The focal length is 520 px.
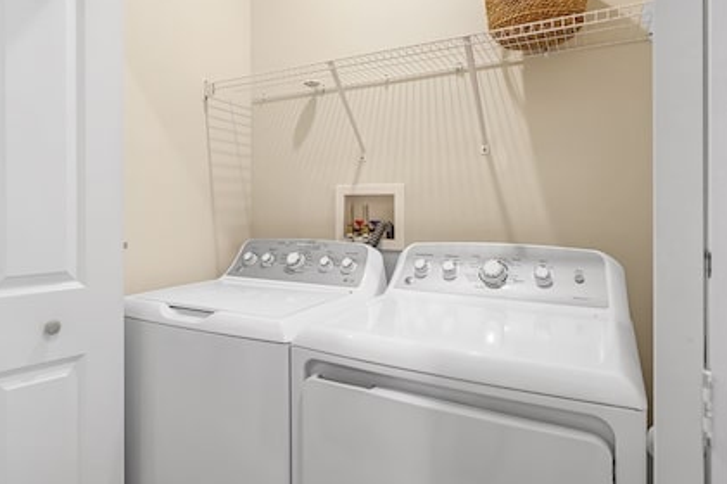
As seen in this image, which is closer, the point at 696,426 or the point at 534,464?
the point at 696,426

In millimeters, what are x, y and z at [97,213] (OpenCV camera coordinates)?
(-708, -76, 1303)

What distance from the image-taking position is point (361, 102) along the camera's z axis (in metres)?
2.07

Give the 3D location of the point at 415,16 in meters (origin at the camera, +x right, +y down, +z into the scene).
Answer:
(0.19, -0.86, 1.95)

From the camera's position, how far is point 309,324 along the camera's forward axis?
1292 mm

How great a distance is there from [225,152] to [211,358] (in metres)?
1.12

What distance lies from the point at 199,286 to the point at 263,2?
134cm

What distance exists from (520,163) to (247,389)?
1.18 m

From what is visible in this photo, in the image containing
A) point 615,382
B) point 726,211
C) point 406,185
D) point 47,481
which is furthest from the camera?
point 406,185

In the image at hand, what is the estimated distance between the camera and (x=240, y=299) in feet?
5.06

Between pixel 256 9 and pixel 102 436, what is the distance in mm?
1870

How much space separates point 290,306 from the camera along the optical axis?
4.70 feet

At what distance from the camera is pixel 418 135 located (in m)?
1.97

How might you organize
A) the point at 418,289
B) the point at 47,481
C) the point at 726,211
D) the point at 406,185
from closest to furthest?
the point at 726,211
the point at 47,481
the point at 418,289
the point at 406,185

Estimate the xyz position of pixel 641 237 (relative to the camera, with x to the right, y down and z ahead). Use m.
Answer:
(0.84, -0.02, 1.68)

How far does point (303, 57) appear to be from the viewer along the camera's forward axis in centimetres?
218

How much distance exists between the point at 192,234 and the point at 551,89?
1.41 metres

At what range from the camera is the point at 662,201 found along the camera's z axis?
65cm

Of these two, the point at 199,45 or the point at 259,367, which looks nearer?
the point at 259,367

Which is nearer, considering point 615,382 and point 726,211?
point 726,211

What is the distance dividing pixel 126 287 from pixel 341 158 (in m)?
0.97

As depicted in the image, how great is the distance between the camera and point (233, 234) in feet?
7.34

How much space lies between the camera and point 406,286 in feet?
5.58
